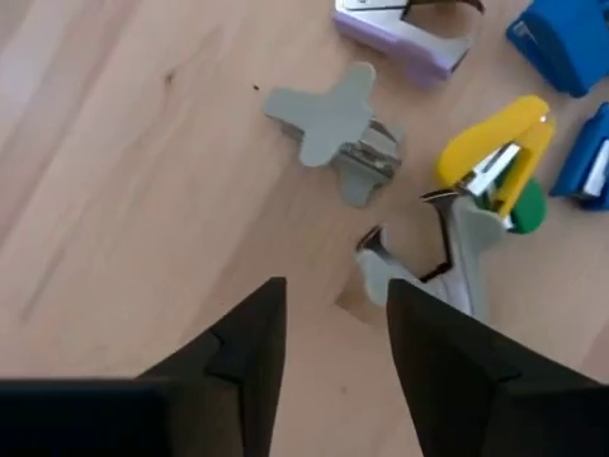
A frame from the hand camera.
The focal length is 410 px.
Distance and direction, both horizontal and vertical, from the gripper's aim to the cluttered removers @ <335, 127>? Use a full sentence. Answer: In the plane at right angles to the fingers, the tool must move to align with the cluttered removers @ <335, 127> by 0.0 cm to the left and 4.0 cm up.
I want to know how far the cluttered removers @ <335, 127> is from the camera. Use a full sentence. Answer: The cluttered removers @ <335, 127> sit 13.1 cm from the camera.
